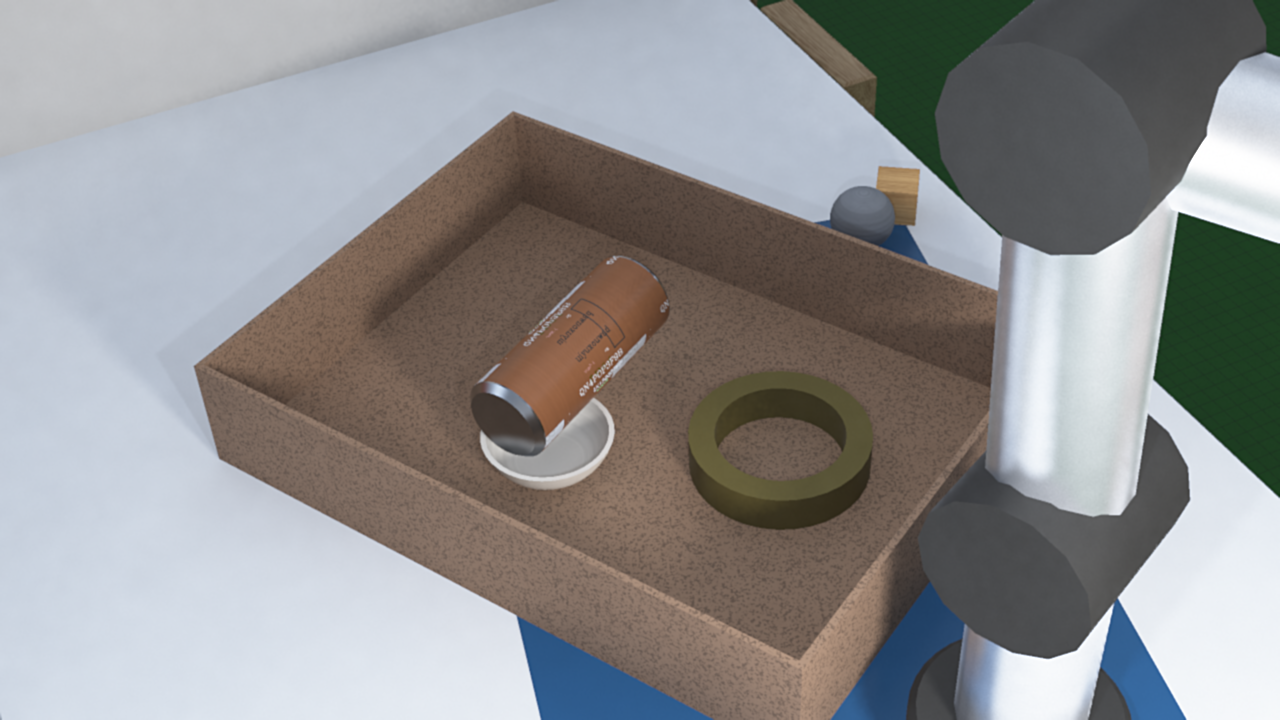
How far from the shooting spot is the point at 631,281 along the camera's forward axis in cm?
104.1

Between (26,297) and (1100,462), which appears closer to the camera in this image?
(1100,462)

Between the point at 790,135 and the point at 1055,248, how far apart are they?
677 mm

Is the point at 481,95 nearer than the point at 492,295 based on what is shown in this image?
No

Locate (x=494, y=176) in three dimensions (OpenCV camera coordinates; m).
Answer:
(-0.098, -0.123, 1.191)

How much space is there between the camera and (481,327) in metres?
1.135

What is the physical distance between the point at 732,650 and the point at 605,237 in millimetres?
414

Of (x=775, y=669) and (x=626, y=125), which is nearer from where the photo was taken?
(x=775, y=669)

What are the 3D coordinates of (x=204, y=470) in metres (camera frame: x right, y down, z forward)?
(-0.259, 0.066, 1.052)

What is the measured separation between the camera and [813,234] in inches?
42.79

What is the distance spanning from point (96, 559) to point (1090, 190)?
635 mm

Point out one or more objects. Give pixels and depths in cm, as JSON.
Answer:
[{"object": "can", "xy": [569, 356], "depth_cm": 100.1}]

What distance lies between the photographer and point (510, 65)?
1369mm

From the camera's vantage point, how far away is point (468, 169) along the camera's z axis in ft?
3.812

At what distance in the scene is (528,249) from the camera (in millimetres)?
1193

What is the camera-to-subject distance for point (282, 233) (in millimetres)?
1221

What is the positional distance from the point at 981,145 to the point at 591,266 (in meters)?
0.579

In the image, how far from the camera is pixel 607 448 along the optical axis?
1.013m
